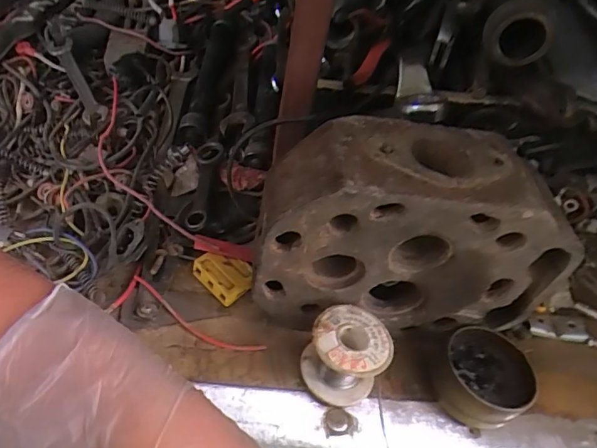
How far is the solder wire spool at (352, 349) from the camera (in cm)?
34.9
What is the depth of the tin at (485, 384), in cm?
35.5
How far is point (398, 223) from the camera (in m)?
0.315
